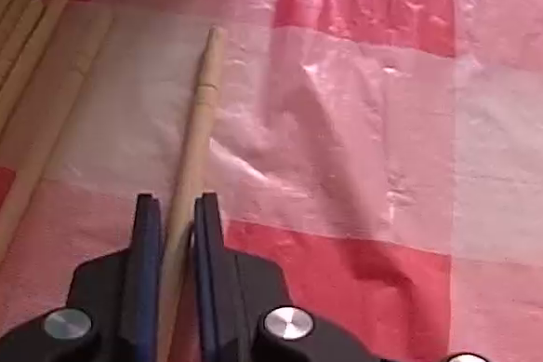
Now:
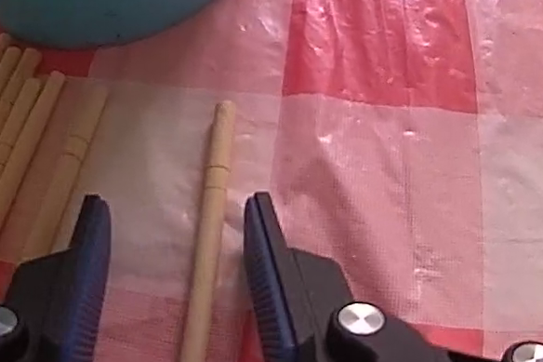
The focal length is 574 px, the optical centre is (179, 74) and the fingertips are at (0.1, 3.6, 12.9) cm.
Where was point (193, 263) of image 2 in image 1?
[179, 173]
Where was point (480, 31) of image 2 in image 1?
out of view
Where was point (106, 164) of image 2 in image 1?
[105, 82]
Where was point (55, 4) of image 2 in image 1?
out of view
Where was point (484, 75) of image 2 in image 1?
[464, 25]
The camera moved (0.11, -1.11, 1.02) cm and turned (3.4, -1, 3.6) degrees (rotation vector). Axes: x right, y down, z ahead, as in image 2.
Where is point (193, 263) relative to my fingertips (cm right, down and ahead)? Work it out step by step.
In image 1: (179, 173)
Lens distortion: too large to triangulate
Estimated depth ≈ 12.5 cm
Right of the camera ≈ 0.3 cm
Down from the camera ≈ 4.3 cm
Offset = (right, down, depth) - fingertips = (0.3, 4.3, 12.5) - (0.1, 3.6, 12.9) = (0.2, 0.7, -0.4) cm
Is that point where the fingertips would close? yes
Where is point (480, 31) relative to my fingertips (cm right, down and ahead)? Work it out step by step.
In image 1: out of view, so can't triangulate
Estimated depth ≈ 15.0 cm
Right of the camera ≈ 8.8 cm
Down from the camera ≈ -1.2 cm
Offset = (right, down, depth) - fingertips = (8.8, -1.2, 15.0) - (0.1, 3.6, 12.9) = (8.7, -4.8, 2.1) cm
Is that point where the fingertips would close? no
